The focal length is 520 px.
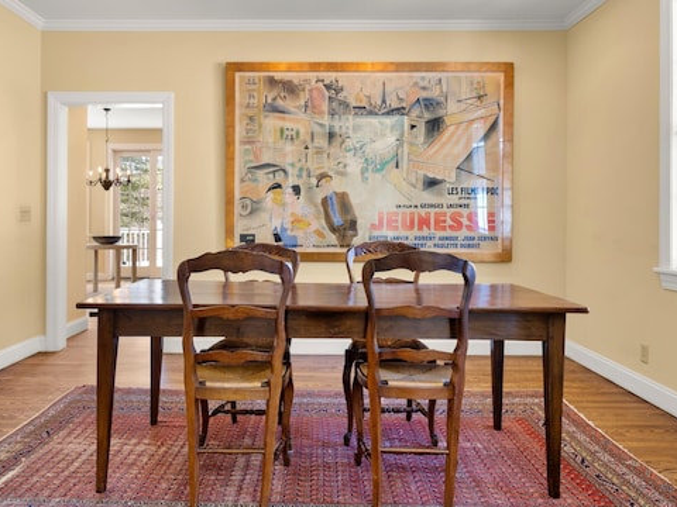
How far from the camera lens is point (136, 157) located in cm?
970

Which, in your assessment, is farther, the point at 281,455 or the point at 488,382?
the point at 488,382

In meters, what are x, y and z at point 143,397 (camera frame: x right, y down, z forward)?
(-1.23, 0.91, 3.25)

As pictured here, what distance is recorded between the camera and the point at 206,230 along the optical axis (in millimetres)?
4400

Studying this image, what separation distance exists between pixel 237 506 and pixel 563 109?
401 cm

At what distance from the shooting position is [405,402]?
3.20m

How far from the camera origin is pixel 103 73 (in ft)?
14.4

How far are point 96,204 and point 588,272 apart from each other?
8515 mm

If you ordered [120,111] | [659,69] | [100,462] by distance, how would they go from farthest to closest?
1. [120,111]
2. [659,69]
3. [100,462]

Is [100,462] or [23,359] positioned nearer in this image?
[100,462]

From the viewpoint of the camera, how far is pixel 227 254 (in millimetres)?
1944

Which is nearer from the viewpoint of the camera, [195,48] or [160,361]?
[160,361]

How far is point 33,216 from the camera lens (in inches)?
169

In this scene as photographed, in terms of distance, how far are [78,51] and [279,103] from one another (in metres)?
1.78

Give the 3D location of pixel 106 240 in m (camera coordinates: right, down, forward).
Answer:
(-3.15, -0.18, 7.01)

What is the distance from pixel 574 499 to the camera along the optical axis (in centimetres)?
211

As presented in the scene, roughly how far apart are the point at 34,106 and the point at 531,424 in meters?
4.45

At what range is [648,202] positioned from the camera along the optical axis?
10.9 ft

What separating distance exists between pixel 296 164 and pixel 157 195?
611 centimetres

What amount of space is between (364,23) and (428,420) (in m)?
3.27

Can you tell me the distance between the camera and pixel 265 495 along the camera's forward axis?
6.34 ft

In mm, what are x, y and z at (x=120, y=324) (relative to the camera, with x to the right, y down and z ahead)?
(-886, 289, 2097)

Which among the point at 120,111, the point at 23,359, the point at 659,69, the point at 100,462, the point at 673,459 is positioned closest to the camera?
the point at 100,462
